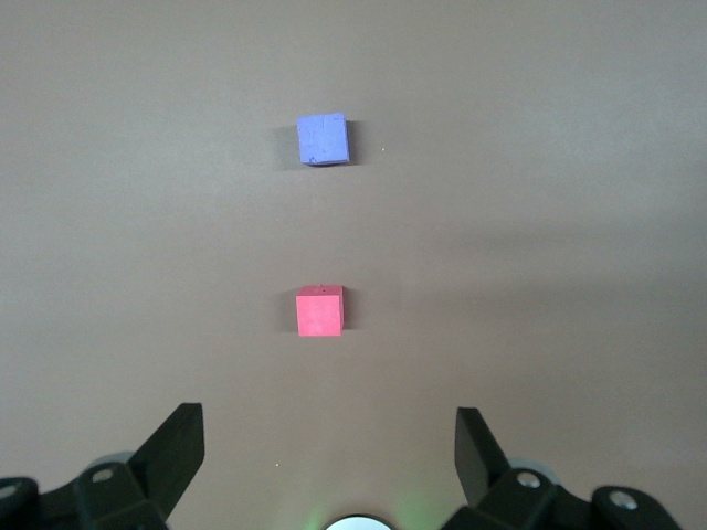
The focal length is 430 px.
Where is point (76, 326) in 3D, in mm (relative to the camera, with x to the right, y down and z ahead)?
(-447, 90, 678)

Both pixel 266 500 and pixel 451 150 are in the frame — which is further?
pixel 266 500

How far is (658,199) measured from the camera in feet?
1.998

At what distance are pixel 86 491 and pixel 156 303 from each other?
24.41 inches

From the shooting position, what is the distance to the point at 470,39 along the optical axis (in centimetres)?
57.9

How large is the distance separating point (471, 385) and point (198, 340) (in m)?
0.436

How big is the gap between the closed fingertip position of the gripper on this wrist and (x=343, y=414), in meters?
0.553

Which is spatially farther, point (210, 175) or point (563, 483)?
point (563, 483)

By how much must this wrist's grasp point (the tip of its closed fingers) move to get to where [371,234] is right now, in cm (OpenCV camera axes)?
(3.2, -11.4, 46.9)

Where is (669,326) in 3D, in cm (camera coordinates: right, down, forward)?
(47.4, 8.6, 64.3)

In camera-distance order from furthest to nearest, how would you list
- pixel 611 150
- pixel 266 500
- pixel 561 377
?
pixel 266 500 > pixel 561 377 > pixel 611 150

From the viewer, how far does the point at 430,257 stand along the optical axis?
63.7cm

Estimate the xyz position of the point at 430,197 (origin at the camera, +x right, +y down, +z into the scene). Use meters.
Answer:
(0.106, -0.105, 0.620)

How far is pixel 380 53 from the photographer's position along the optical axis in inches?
23.08

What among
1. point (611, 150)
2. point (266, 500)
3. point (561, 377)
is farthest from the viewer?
point (266, 500)

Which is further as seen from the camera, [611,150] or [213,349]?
[213,349]

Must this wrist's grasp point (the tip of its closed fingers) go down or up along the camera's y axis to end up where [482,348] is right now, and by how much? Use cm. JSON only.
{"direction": "down", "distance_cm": 5.9}

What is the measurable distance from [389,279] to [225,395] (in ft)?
1.068

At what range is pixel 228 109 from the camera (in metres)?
0.608

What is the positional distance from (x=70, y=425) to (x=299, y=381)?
1.313 ft

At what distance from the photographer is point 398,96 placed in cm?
59.6

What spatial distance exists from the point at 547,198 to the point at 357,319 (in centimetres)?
33.0

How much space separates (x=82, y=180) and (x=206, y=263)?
8.63 inches

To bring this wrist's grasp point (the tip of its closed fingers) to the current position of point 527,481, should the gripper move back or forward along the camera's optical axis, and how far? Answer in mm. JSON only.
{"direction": "back", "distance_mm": 60}

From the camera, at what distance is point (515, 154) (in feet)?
1.985

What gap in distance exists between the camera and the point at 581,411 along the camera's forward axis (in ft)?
2.210

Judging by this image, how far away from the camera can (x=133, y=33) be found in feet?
1.946
